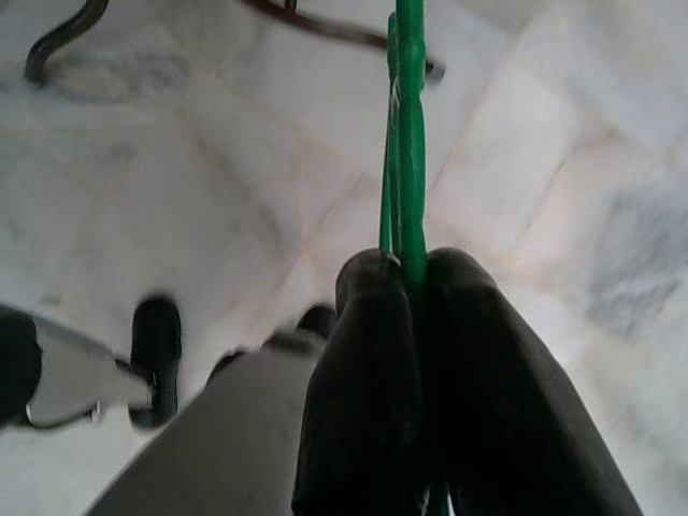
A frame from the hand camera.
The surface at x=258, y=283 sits 0.629 metres from the camera.
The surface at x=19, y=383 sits 0.324 metres from the camera.
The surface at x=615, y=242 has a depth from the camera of 0.614 metres.
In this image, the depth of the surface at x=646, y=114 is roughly 0.618 metres.
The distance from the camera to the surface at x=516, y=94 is 0.625 metres.
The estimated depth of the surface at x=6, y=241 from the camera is 0.651 metres.
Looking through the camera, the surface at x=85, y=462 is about 0.632 metres away.
